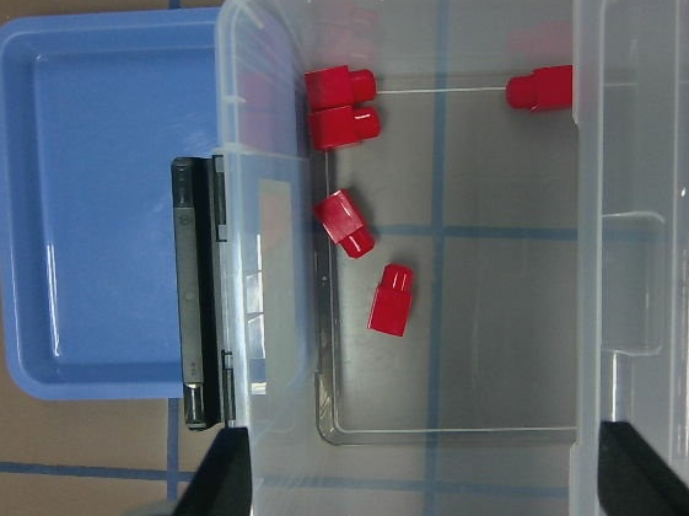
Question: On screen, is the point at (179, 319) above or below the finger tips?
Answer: In the picture, the point at (179, 319) is above the finger tips.

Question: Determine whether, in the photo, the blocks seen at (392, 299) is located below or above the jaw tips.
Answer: In the photo, the blocks seen at (392, 299) is above the jaw tips.

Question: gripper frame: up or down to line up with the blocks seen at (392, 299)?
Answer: You'd move down.

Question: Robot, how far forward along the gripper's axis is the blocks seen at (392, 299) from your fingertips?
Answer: 30.8 cm along the approach axis.

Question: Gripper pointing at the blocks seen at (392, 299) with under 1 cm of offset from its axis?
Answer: No

